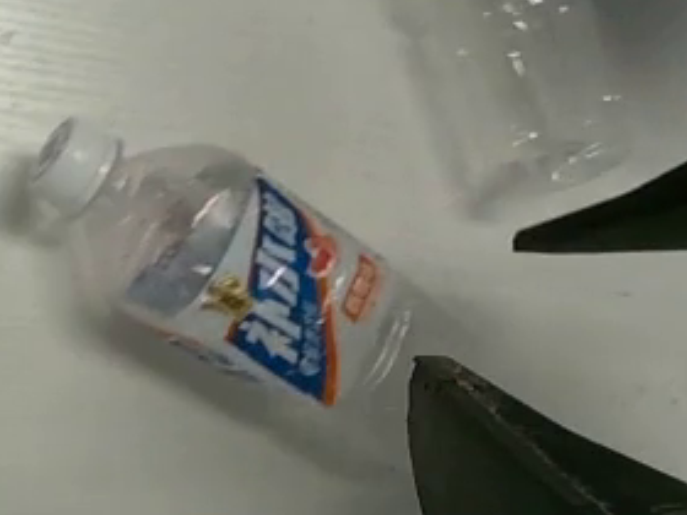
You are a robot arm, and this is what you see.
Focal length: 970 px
| sensor-to-pixel 356,165 distance | 42.7 cm |
| farther of pixel 20,317 and pixel 531,307 | Pixel 531,307 |
| sensor-to-pixel 172,513 distance | 37.1 cm |
| pixel 50,342 vs pixel 617,40 closest | Pixel 50,342 |
| pixel 190,332 depth from viewpoint | 32.0 cm |
